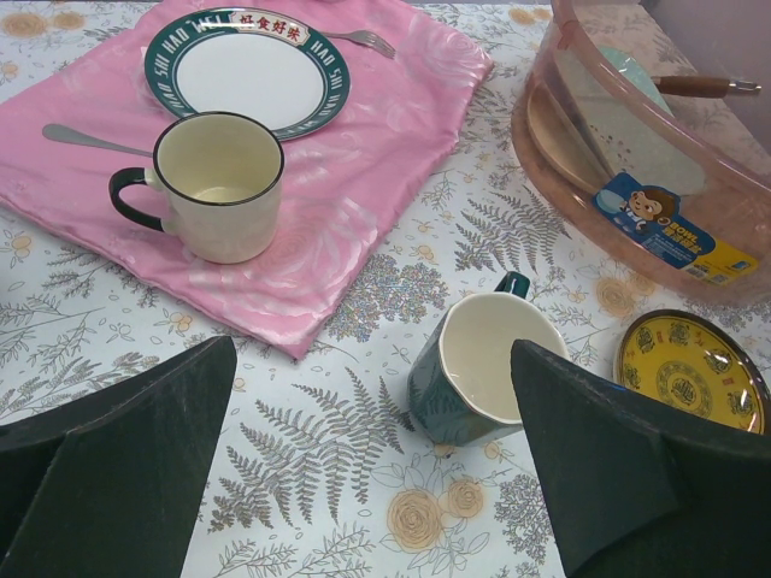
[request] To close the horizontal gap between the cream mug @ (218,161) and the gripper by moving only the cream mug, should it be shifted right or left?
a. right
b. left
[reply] a
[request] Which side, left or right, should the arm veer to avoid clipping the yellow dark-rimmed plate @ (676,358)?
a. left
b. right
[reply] a
